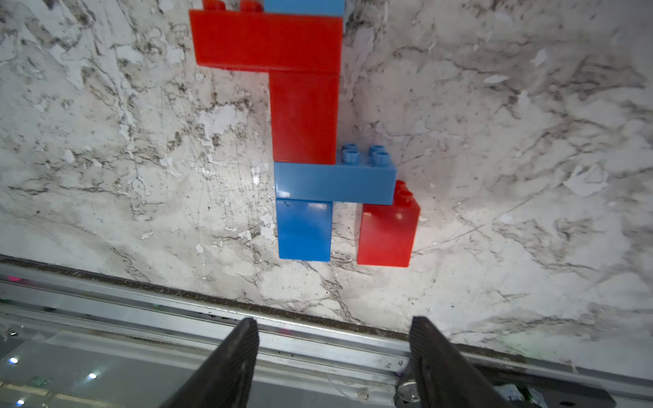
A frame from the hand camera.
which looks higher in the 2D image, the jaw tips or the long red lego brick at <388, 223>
the long red lego brick at <388, 223>
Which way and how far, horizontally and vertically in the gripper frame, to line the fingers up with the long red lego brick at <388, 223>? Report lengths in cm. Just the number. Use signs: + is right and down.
[3.3, -2.1]
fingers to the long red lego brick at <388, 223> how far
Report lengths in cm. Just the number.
6.1
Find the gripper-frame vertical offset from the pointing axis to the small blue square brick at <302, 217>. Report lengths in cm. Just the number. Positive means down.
-2.8
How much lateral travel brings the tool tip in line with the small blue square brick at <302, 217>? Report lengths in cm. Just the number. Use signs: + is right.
-1.4
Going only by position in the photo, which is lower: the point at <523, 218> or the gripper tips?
the gripper tips
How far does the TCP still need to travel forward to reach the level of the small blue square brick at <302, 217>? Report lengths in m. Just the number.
0.042
